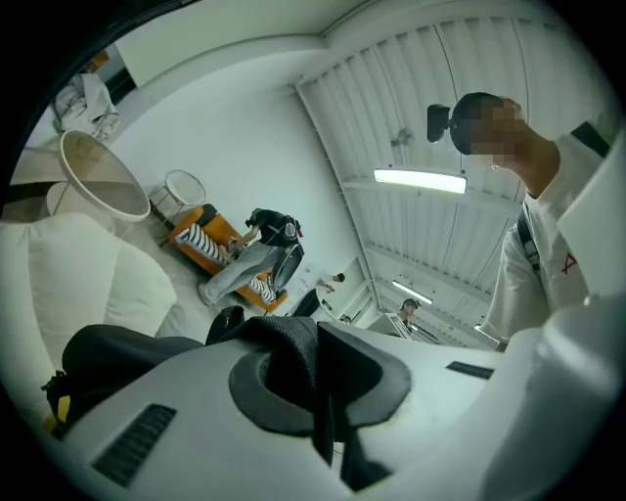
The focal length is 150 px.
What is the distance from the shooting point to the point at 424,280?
3.15 meters

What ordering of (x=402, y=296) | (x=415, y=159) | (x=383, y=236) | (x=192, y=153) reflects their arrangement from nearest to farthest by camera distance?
(x=192, y=153) → (x=415, y=159) → (x=383, y=236) → (x=402, y=296)

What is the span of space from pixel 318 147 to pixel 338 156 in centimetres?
42.0

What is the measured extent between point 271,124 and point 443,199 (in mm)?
2771

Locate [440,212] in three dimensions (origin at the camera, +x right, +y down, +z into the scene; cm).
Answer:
(193.4, -55.7, 181.4)

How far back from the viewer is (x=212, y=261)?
4.600 ft

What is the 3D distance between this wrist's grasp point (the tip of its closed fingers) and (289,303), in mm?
2886

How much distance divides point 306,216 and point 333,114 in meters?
1.85

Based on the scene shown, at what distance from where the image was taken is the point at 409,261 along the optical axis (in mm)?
3080

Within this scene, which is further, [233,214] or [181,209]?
[233,214]

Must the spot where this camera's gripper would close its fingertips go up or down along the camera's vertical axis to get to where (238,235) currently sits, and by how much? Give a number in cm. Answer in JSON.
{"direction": "up", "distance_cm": 24.8}

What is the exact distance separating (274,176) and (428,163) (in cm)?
224.1

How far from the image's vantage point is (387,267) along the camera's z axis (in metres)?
4.14

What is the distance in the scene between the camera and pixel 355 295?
5.00 m

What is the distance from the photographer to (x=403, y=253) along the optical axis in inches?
125.72

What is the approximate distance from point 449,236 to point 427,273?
1.10 m

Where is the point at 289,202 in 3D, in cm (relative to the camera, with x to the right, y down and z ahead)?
(-43.0, -81.4, 245.3)

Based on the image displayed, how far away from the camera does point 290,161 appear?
221.9 cm

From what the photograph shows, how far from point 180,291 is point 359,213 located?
3514 millimetres

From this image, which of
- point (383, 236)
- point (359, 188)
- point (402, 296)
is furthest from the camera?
point (402, 296)

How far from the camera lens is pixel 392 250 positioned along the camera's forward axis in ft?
11.32

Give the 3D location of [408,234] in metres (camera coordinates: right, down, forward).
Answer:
(1.899, -0.300, 2.670)

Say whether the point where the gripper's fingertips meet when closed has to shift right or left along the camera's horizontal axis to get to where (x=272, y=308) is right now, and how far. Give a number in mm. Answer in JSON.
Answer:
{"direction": "left", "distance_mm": 637}

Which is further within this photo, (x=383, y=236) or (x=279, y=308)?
(x=383, y=236)

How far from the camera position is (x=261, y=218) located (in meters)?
1.45

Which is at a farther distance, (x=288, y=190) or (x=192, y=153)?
(x=288, y=190)

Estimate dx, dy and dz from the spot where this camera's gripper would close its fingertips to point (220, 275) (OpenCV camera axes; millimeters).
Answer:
(-903, 199, 1155)
